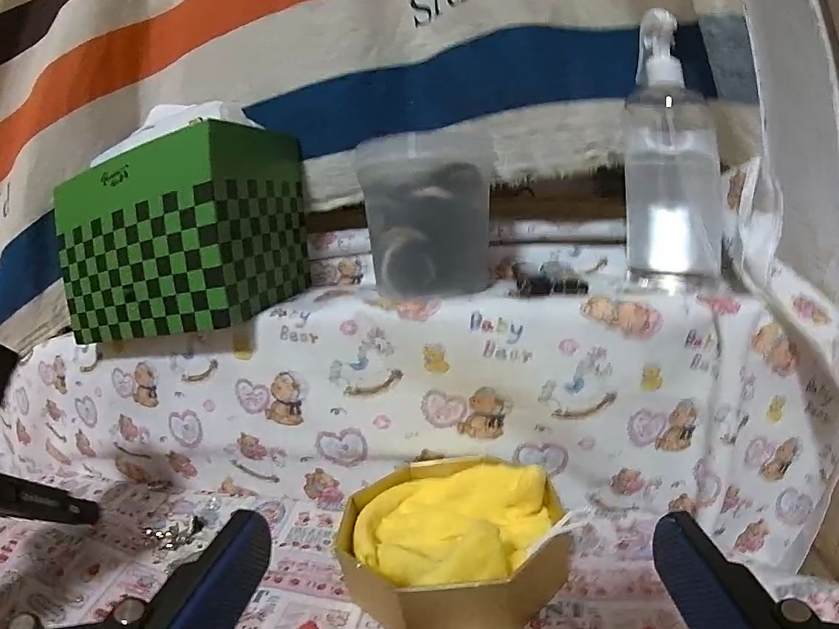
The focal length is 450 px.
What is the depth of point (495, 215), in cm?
36.1
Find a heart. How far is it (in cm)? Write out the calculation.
Position in the image: (439, 408)
Opposite edges: (421, 405), (465, 416)
Apparent span = √((465 − 421)² + (416 − 405)²) = 45 px
Actual span ≈ 2.8 cm
Distance from the camera = focal length × actual span ÷ apparent span = 450 × 2.8 ÷ 45 = 28.0 cm
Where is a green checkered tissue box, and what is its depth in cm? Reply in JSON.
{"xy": [181, 235], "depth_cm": 22.7}
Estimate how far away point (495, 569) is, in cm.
18.8
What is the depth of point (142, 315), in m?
0.250
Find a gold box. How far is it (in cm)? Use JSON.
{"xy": [485, 608], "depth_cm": 18.3}
